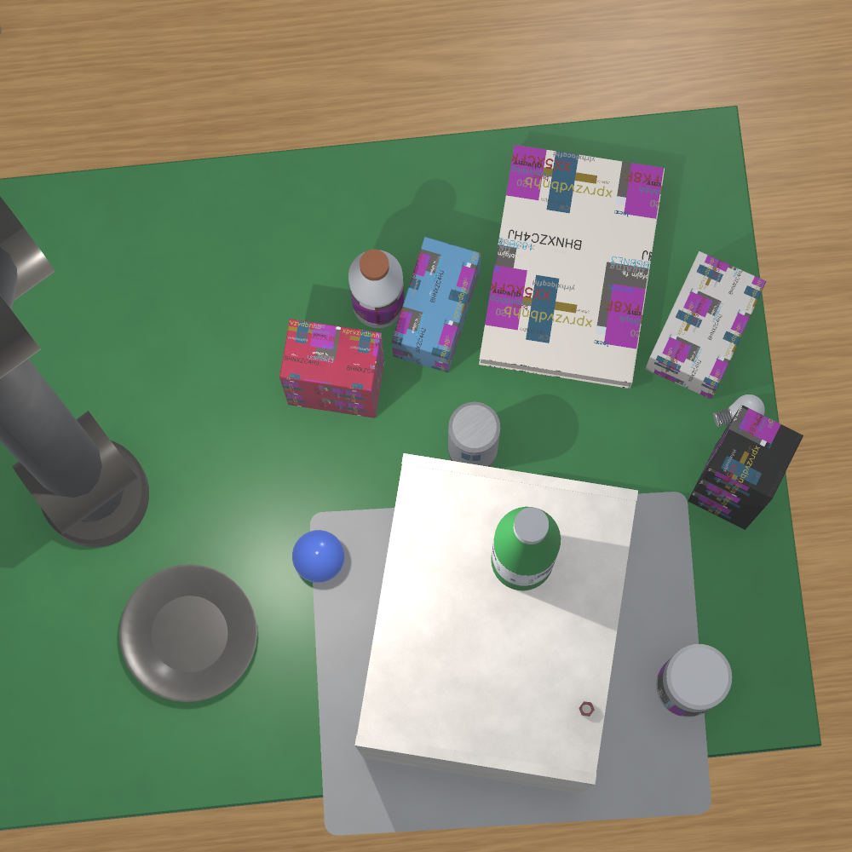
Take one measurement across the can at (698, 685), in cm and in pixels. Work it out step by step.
Physical size ≈ 6.5 cm
Opposite edges: (671, 657), (717, 704)
Size in pixels = √((717 - 671)² + (704 - 657)²) = 66 px
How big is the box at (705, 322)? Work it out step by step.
Physical size ≈ 13.7 cm
Opposite edges: (678, 383), (732, 265)
Size in pixels = √((732 - 678)² + (383 - 265)²) = 130 px
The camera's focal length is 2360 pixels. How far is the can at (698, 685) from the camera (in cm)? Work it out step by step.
Distance = focal length × physical size / size in pixels = 2360 × 6.5 / 66 = 232.4 cm
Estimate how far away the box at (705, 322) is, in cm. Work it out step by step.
Distance = focal length × physical size / size in pixels = 2360 × 13.7 / 130 = 248.7 cm
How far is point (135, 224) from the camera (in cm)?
258.9
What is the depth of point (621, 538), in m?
2.266
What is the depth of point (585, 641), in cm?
224.8
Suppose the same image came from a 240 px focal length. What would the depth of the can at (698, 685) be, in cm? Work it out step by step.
Distance = focal length × physical size / size in pixels = 240 × 6.5 / 66 = 23.6 cm
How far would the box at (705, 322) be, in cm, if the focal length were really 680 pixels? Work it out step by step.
Distance = focal length × physical size / size in pixels = 680 × 13.7 / 130 = 71.7 cm
